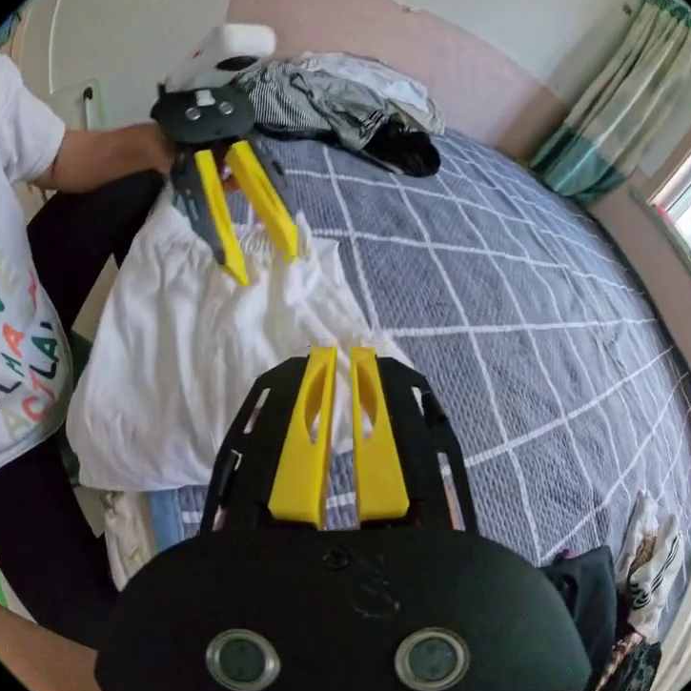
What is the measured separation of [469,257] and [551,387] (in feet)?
0.94

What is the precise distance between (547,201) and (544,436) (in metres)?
1.23

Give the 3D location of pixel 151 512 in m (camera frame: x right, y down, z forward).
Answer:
(-0.182, 0.152, 0.181)

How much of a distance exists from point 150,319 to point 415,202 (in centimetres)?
52.8

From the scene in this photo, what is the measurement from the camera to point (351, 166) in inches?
20.77

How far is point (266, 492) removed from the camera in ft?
0.20

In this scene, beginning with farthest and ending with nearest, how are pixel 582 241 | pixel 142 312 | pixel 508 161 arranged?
1. pixel 508 161
2. pixel 582 241
3. pixel 142 312

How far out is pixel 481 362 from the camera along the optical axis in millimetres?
357

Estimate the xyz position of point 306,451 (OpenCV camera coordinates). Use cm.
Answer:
(-1.1, 3.0, 7.3)

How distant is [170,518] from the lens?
182mm

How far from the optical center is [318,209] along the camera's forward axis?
417mm

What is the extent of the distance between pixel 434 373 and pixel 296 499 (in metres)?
0.30

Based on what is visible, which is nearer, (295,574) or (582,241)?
(295,574)

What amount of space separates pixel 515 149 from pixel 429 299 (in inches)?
70.07

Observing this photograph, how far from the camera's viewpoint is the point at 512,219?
2.119 ft

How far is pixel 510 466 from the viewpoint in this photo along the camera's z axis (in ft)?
0.95

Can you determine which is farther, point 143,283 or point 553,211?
point 553,211

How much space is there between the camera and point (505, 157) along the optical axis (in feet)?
3.84

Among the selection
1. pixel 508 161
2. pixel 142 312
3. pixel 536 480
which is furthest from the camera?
pixel 508 161

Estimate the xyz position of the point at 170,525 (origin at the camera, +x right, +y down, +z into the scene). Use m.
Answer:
(-0.160, 0.160, 0.179)

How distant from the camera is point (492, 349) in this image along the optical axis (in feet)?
1.24

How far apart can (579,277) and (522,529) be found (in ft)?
2.55

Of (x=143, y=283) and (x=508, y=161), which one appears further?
(x=508, y=161)
